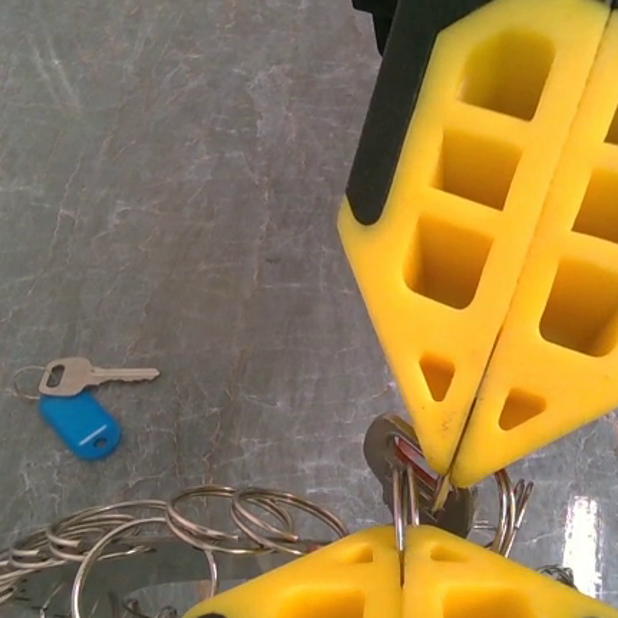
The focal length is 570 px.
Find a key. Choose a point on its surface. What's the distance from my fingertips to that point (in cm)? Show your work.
Where the fingertips would meet: pixel (401, 554), depth ≈ 9.4 cm
Key: pixel (68, 376), depth ≈ 27.5 cm
Forward = object depth - fingertip depth = 27.5 - 9.4 = 18.1 cm
Right of the fingertips ≈ -16.2 cm
Down from the fingertips ≈ -2.0 cm
Distance = sqrt(forward^2 + right^2 + down^2) = sqrt(18.1^2 + (-16.2)^2 + (-2.0)^2) = 24.4 cm
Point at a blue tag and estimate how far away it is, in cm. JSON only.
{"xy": [78, 419], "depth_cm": 26.1}
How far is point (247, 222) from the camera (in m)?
0.35
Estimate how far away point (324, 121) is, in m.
0.42
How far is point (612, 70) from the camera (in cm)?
6.7
